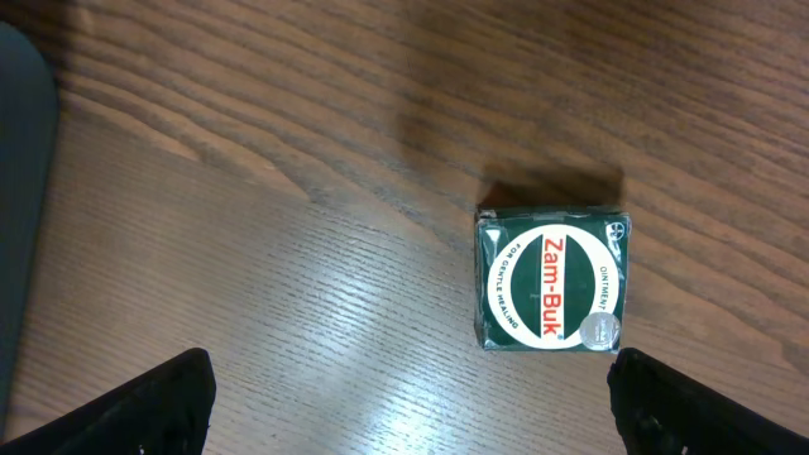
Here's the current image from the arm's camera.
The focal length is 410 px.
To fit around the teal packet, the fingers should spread 0.063 m.
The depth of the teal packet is 0.174 m.
